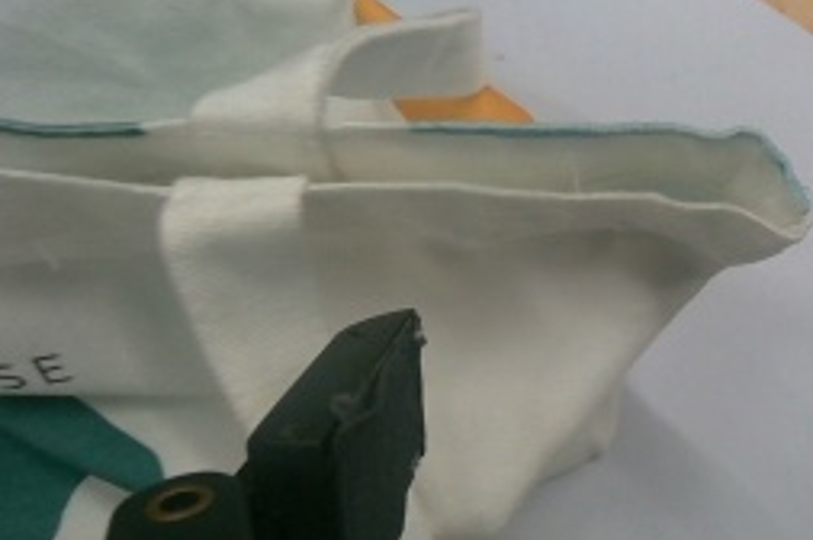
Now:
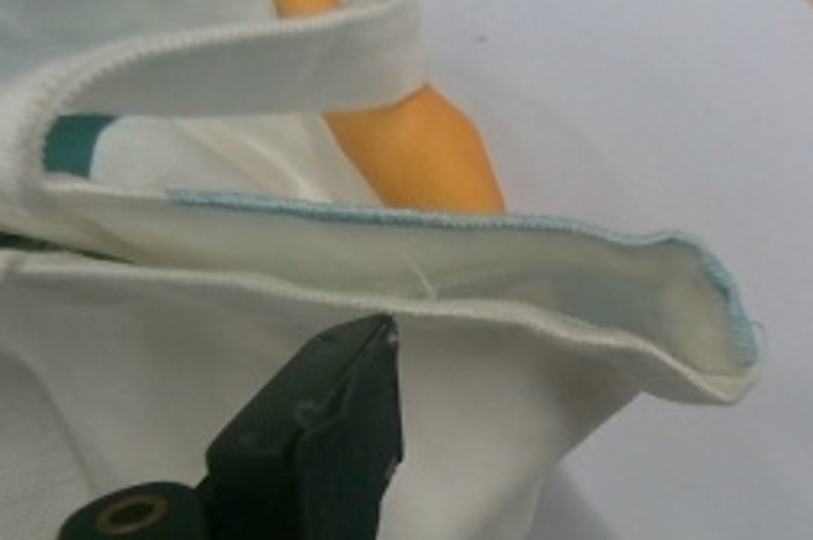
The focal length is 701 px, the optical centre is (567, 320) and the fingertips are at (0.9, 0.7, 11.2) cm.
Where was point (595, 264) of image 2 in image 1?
[682, 163]
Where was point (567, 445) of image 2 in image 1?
[657, 327]
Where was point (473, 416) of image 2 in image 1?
[590, 301]
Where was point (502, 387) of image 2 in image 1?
[611, 274]
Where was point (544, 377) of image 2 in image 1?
[643, 264]
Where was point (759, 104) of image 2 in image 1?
[742, 87]
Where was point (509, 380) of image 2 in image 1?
[615, 268]
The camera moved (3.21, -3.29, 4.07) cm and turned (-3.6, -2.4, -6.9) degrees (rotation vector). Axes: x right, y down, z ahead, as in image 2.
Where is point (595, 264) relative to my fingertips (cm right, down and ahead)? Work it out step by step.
Match in image 1: (682, 163)
Lens distortion: small
Corrected for the turn = (682, 163) rotated by (3.6, 2.4, 6.9) degrees = (736, 132)
Shift in x = 736 - 595 = 141 px
Pixels from centre = 736 - 567 = 169 px
Depth = (focal length × move right - pixels from centre × move ahead) / shift = (701 × 3.21 - 169 × 4.07) / 141 = (2250.21 - 687.83) / 141 = 1562.38 / 141 = 11.1 cm
Right of the camera = (x - centre x) × depth / focal length = (595 - 567) × 11.1 / 701 = 0.4 cm
Down from the camera = (y - centre y) × depth / focal length = (264 - 320) × 11.1 / 701 = -0.9 cm
From the fingertips = (right, down, depth) - fingertips = (0.4, -0.9, 11.1) - (0.9, 0.7, 11.2) = (-0.5, -1.6, -0.1) cm
Between the fingers? maybe
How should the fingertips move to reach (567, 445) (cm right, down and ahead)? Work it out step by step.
Match in image 1: (657, 327)
Lens distortion: small
Corrected for the turn = (657, 327) rotated by (3.6, 2.4, 6.9) degrees = (688, 296)
Shift in y = 296 - 445 = -149 px
Pixels from centre = 296 - 320 = -24 px
Depth = (focal length × move down - pixels from centre × move ahead) / shift = (701 × (-3.29) - (-24) × 4.07) / (-149) = (-2306.29 - (-97.68)) / (-149) = -2208.61 / (-149) = 14.8 cm
Right of the camera = (x - centre x) × depth / focal length = (567 - 567) × 14.8 / 701 = 0.0 cm
Down from the camera = (y - centre y) × depth / focal length = (445 - 320) × 14.8 / 701 = 2.6 cm
From the fingertips = (right, down, depth) - fingertips = (0.0, 2.6, 14.8) - (0.9, 0.7, 11.2) = (-0.9, 1.9, 3.6) cm
Between the fingers? no
